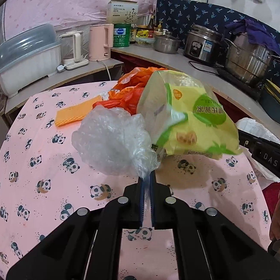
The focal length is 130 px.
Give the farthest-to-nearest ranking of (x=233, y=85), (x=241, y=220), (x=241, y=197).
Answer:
1. (x=233, y=85)
2. (x=241, y=197)
3. (x=241, y=220)

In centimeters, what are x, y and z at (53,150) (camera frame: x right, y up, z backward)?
(-18.5, -2.4, -23.9)

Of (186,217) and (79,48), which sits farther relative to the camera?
(79,48)

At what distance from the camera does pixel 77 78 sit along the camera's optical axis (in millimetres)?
550

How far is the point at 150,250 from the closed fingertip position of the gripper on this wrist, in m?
0.12

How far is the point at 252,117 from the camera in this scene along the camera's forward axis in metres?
0.37

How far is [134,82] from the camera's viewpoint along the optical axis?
239 millimetres

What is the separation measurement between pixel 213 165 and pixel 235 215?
0.12m

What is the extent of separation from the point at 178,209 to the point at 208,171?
20.4 centimetres

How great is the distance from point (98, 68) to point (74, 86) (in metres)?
0.27

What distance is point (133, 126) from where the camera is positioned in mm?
110

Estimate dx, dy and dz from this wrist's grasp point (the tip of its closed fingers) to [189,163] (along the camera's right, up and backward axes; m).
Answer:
(0.091, -0.012, -0.114)

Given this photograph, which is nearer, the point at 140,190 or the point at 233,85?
the point at 140,190

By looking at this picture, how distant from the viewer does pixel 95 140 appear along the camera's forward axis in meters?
0.11

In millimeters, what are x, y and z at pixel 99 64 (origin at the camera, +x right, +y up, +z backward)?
(-236, 422, -639)

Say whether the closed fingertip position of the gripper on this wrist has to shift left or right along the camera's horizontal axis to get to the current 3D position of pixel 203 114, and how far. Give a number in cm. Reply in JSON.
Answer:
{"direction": "right", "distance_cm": 5.7}

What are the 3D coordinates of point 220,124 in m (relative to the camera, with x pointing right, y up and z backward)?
(0.088, 0.017, -0.126)

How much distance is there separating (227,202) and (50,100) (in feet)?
1.85

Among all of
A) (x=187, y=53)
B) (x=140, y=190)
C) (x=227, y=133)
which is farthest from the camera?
(x=187, y=53)

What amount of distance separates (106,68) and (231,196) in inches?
29.43

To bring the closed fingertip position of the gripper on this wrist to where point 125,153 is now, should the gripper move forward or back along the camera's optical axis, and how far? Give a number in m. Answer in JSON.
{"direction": "back", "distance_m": 0.021}

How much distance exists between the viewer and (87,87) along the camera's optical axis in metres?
0.41

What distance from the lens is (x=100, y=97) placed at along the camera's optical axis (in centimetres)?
32.9

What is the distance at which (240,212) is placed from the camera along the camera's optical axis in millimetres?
171

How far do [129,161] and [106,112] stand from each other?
4.8 centimetres

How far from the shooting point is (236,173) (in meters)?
0.23

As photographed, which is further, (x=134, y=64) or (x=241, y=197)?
(x=134, y=64)
